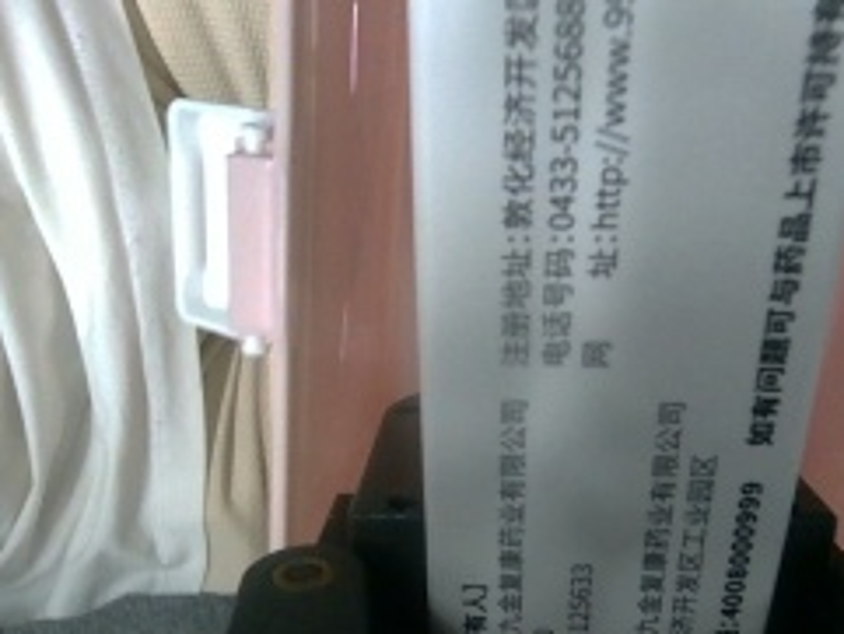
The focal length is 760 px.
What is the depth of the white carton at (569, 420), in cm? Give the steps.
True span ≈ 3.3 cm
Edges: (425, 420), (807, 420)
Apparent span = 807 - 425 = 382 px
Distance = focal length · true span / apparent span = 760 · 3.3 / 382 = 6.6 cm
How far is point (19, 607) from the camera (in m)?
0.376
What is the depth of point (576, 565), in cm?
7.2
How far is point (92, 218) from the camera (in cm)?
27.1
